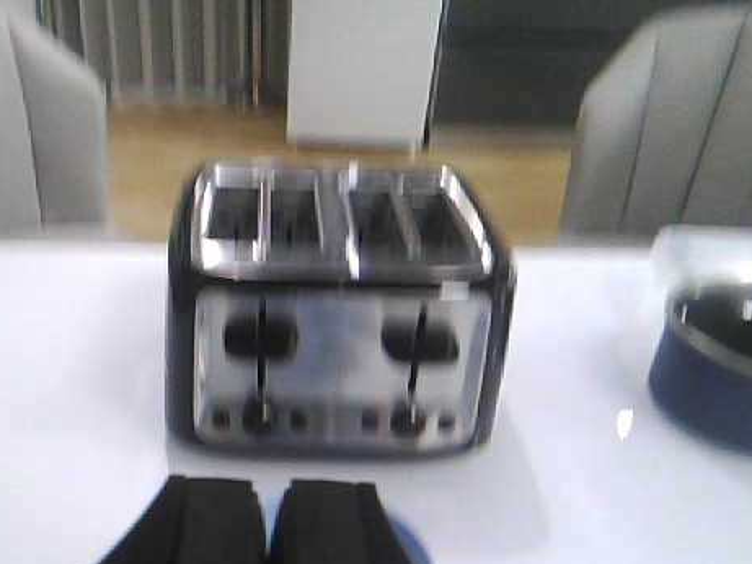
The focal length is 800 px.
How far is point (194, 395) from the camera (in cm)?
61.3
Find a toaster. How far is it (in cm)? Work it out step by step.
Position in the image: (341, 297)
Endpoints: (168, 303), (509, 313)
Size in the image = sqrt((509 - 168)^2 + (313 - 303)^2) = 341 px
Real size ≈ 24.4 cm
Depth = focal length * real size / size in the image = 800 * 24.4 / 341 = 57.2 cm
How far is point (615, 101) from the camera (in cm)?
161.5
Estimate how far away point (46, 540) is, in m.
0.584
